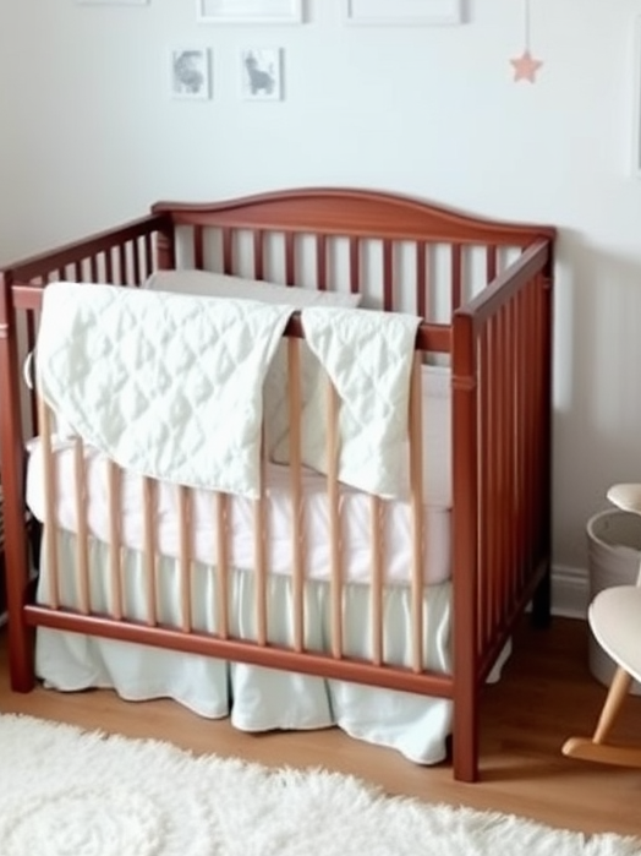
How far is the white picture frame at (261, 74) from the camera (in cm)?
359.0
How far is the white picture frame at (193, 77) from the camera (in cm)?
365.8
